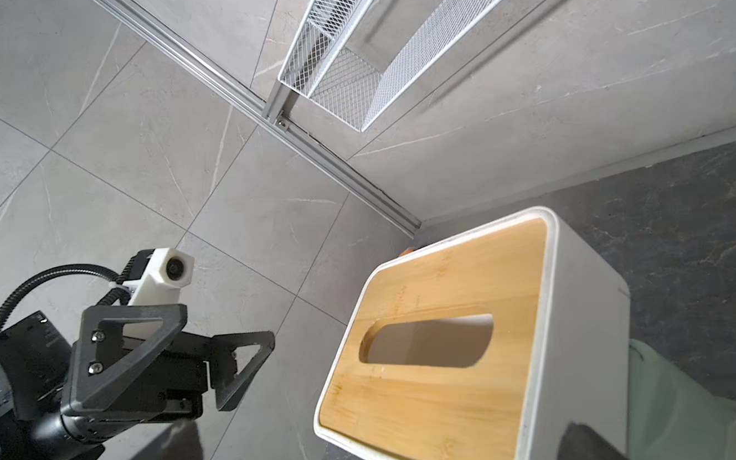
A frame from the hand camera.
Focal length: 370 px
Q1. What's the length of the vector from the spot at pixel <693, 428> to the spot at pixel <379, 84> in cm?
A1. Approximately 49.2 cm.

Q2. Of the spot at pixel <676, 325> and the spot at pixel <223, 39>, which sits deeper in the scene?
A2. The spot at pixel <223, 39> is further away.

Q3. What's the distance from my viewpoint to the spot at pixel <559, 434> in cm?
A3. Somewhere near 13.4 cm.

